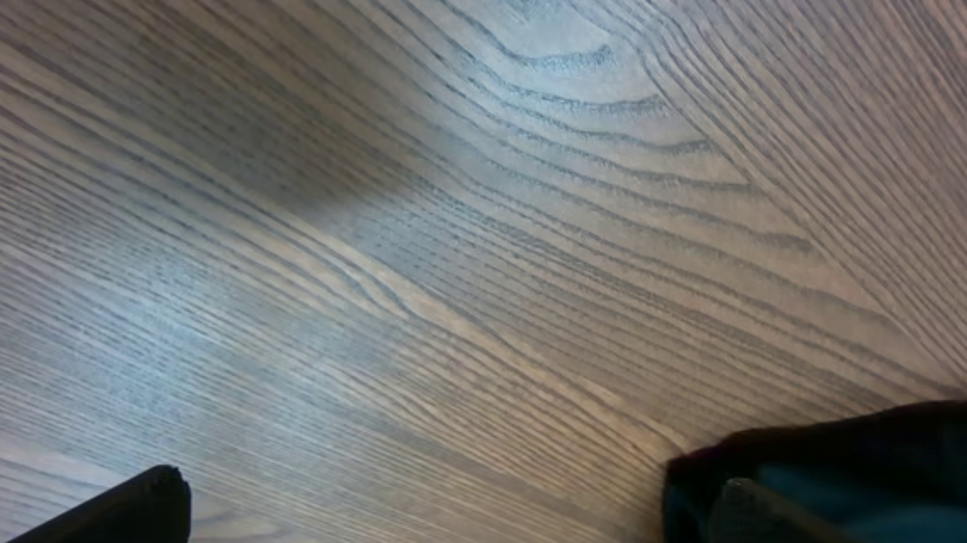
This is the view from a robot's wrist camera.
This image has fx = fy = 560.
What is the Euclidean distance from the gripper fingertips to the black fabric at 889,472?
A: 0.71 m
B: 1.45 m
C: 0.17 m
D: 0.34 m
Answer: D
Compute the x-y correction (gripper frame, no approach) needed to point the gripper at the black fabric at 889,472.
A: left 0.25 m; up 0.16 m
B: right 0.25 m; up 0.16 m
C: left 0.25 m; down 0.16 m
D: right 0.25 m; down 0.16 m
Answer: D
